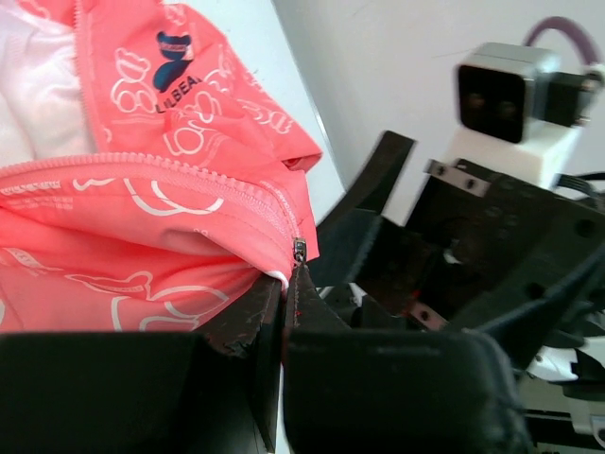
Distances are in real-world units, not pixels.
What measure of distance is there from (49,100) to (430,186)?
31.2 centimetres

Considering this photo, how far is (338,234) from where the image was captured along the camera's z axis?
0.217 m

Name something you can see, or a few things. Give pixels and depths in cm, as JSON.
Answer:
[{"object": "fabric", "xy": [142, 218], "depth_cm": 13.1}, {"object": "dark blue chest logo", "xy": [172, 57], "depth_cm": 36.1}, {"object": "metal zipper slider", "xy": [301, 251], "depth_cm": 14.9}]

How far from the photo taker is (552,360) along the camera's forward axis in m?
0.440

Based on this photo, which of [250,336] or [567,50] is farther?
[567,50]

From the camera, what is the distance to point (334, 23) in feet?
2.176

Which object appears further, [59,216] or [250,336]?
[59,216]

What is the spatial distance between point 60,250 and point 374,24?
0.640 meters

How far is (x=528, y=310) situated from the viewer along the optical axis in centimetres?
15.5

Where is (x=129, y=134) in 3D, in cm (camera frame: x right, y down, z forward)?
(-15.2, -8.4, 32.4)

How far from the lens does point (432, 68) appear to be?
61.0cm

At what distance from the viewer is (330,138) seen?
75.6 centimetres

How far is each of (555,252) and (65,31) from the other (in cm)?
39.3

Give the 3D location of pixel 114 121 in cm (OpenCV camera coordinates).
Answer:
(-16.7, -9.7, 32.8)

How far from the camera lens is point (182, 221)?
5.08 inches

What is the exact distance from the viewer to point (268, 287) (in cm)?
11.5

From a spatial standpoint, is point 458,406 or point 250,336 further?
point 250,336

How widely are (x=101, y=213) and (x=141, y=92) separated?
0.840 ft
